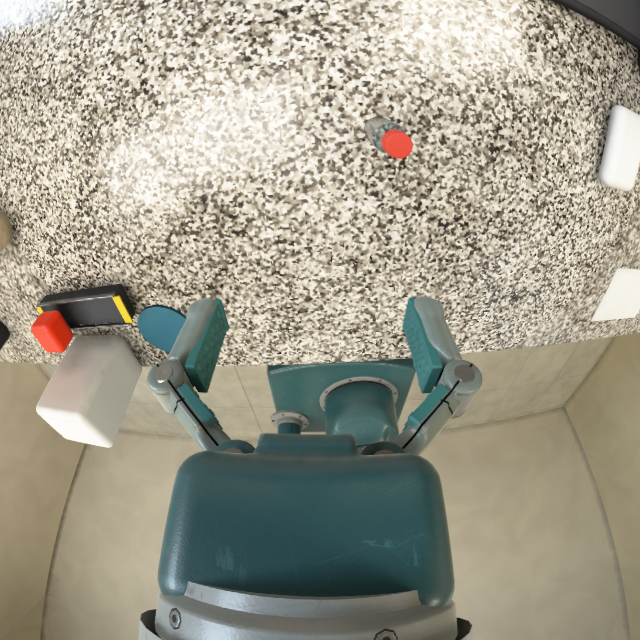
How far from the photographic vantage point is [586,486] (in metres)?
1.79

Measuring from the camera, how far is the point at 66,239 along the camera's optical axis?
34.4cm

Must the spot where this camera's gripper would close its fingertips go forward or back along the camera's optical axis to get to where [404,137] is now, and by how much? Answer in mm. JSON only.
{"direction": "forward", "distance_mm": 83}

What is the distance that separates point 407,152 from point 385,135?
23 millimetres

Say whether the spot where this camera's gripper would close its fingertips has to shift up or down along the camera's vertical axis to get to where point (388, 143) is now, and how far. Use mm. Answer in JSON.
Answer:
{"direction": "up", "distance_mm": 130}

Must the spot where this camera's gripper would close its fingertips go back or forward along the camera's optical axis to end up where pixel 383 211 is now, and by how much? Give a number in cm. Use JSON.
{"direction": "forward", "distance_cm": 22.2}

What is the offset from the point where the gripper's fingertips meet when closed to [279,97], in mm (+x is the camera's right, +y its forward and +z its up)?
(-38, 134, 218)

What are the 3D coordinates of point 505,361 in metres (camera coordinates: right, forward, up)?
(1.286, 1.889, -0.288)

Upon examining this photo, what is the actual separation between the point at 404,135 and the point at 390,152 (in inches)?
0.70

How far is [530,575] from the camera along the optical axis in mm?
1397

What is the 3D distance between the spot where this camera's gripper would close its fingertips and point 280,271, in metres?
0.29

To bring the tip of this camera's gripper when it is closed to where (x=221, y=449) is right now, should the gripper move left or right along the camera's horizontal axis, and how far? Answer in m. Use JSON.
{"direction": "left", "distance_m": 0.022}

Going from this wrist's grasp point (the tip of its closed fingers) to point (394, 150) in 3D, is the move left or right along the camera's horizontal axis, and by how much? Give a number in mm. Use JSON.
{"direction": "right", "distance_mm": 59}

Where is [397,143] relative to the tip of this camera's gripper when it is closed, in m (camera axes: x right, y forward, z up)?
(0.061, 0.087, 0.131)

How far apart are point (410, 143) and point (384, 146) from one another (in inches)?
0.82

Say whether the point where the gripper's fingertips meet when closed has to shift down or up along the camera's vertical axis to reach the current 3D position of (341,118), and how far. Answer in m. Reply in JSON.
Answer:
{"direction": "up", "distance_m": 0.201}

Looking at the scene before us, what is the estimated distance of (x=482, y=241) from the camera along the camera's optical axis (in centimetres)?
36.4

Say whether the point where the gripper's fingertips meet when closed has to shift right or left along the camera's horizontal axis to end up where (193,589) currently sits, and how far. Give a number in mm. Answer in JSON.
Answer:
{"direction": "left", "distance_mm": 19}

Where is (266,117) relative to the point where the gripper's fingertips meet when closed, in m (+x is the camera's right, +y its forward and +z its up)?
(-0.052, 0.148, 0.203)

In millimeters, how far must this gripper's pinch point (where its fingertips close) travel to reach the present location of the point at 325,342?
369
